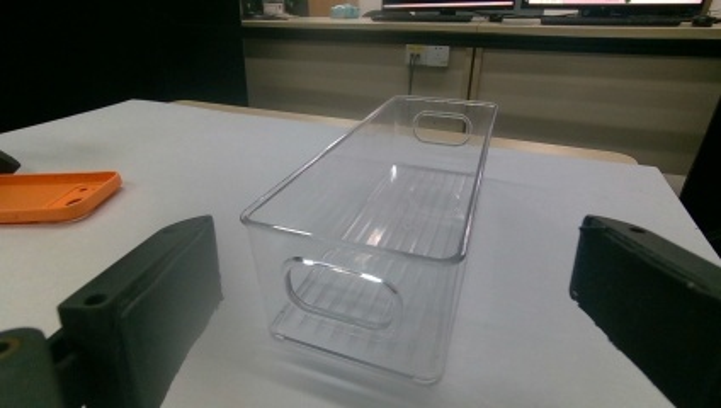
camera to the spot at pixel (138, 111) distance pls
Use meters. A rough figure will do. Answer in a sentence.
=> The spot at pixel (138, 111) appears at a camera distance of 0.60m.
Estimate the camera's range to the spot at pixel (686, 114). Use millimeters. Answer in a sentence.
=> Measured from the camera, the spot at pixel (686, 114) is 1265mm away.
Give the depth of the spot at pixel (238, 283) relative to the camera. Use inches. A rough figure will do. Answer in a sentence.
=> The depth of the spot at pixel (238, 283) is 9in.
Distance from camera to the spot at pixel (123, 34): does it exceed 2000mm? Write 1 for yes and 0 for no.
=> 0
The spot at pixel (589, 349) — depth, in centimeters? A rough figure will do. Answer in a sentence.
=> Seen from the camera, the spot at pixel (589, 349) lies at a depth of 19cm.
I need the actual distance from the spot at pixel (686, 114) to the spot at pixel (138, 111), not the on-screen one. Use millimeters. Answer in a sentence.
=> The 3D distance between the spot at pixel (686, 114) and the spot at pixel (138, 111) comes to 1639mm.
